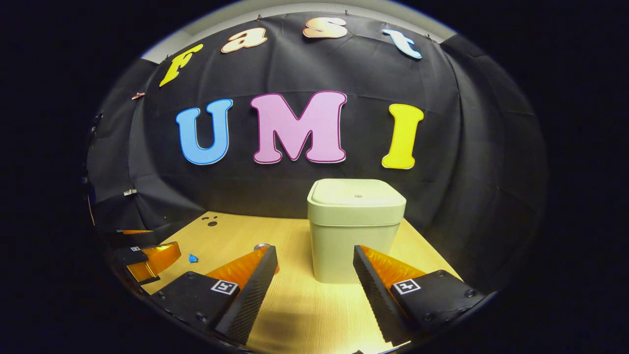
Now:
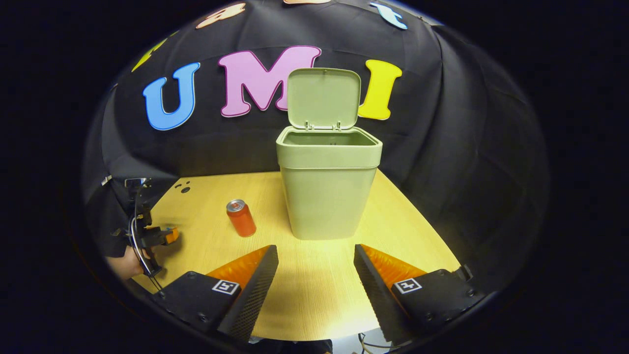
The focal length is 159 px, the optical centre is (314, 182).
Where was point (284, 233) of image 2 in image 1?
[306, 276]
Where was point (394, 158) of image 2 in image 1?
[418, 205]
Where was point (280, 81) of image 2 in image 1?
[309, 131]
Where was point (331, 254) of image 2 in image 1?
[349, 296]
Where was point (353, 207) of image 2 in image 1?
hidden
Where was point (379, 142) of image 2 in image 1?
[403, 199]
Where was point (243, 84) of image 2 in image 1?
[274, 131]
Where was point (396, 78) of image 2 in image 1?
[418, 122]
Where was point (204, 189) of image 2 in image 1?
[231, 225]
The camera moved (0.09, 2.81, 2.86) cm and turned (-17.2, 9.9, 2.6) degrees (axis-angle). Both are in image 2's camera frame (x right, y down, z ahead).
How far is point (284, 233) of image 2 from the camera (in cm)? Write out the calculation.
Same point in image 1: (306, 276)
Lens distortion: too large to triangulate
Depth ≈ 42.5 cm
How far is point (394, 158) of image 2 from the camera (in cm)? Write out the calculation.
Same point in image 1: (418, 205)
Lens distortion: too large to triangulate
Depth ≈ 72.4 cm
